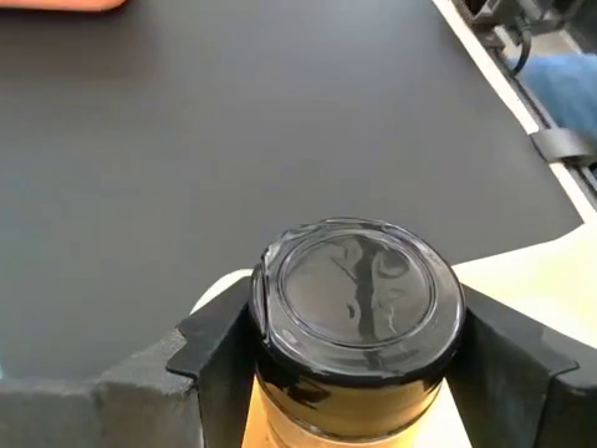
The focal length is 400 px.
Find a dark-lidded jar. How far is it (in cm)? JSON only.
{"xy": [358, 309], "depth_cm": 8.7}
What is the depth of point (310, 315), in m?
0.09
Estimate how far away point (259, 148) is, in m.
0.24
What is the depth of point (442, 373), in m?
0.08
